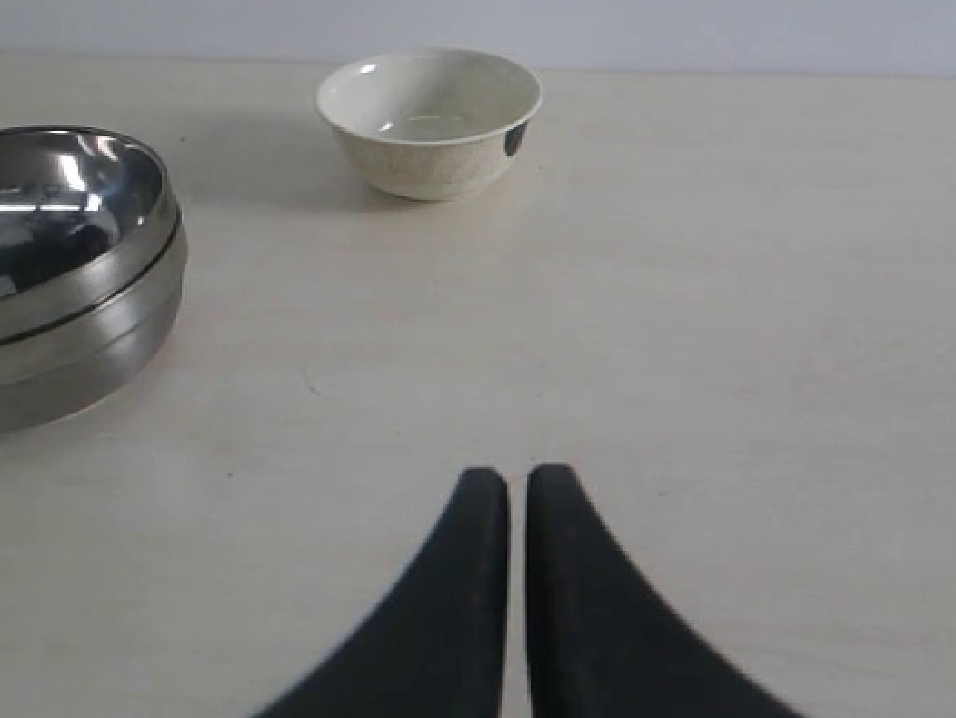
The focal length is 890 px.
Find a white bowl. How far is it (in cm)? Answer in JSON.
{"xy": [429, 119], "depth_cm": 56.1}
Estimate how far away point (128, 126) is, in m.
0.579
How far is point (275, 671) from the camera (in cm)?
27.4
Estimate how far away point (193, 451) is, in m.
0.347
